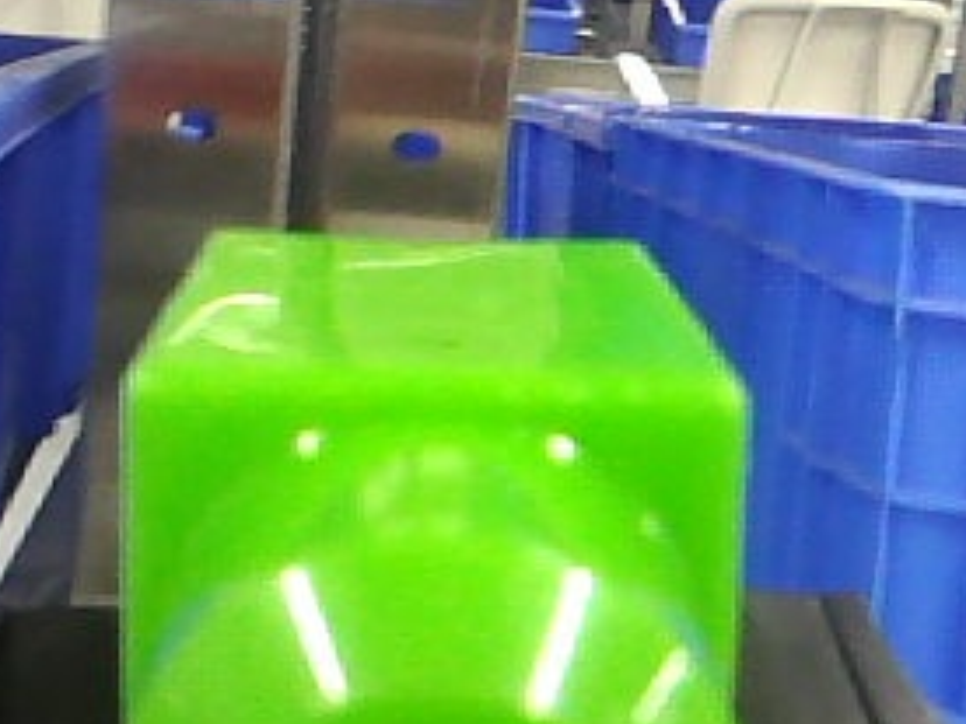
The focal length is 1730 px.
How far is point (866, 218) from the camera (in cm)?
41.8
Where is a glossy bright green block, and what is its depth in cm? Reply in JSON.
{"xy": [432, 508], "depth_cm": 8.2}
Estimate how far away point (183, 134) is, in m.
0.45
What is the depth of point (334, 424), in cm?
8.7
